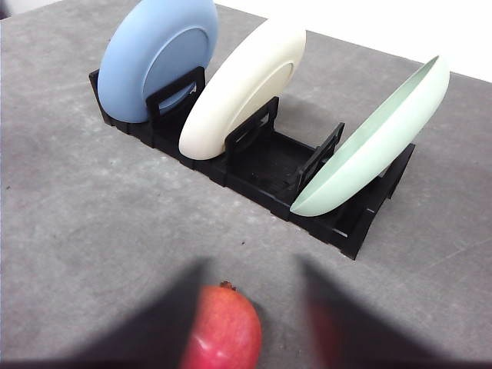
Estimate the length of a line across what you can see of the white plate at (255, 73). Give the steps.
Actual span: about 17.2 cm
Edges: (183, 154), (297, 27)
Span in the image = sqrt((297 - 183)^2 + (154 - 27)^2) = 171 px
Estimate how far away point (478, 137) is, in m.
0.51
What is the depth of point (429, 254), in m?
0.37
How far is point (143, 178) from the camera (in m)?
0.44
